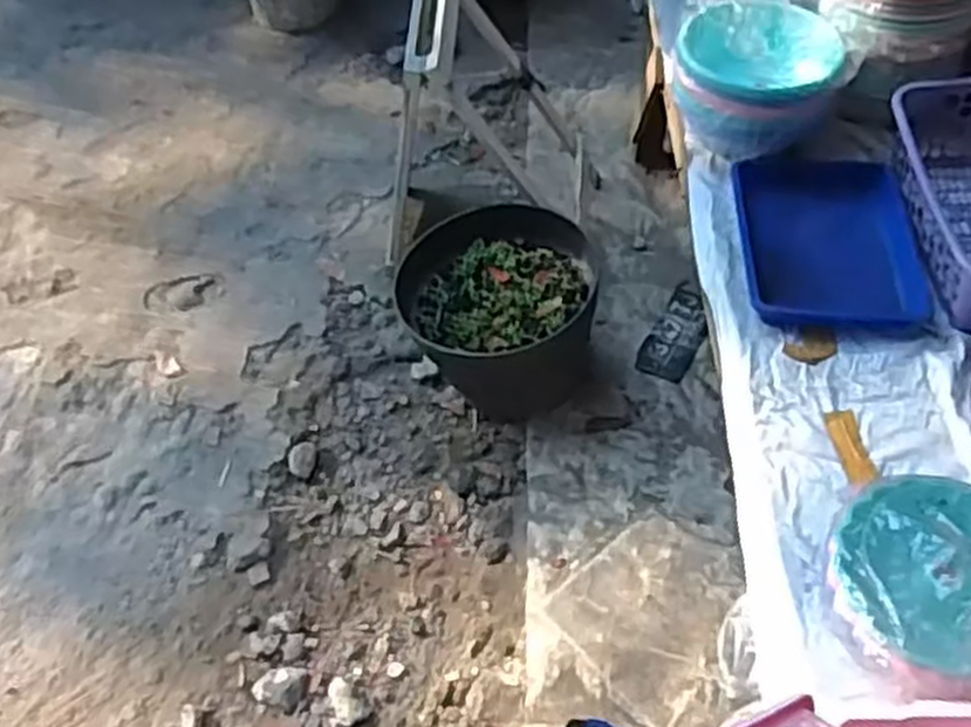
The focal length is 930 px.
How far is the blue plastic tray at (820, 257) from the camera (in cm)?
141.6
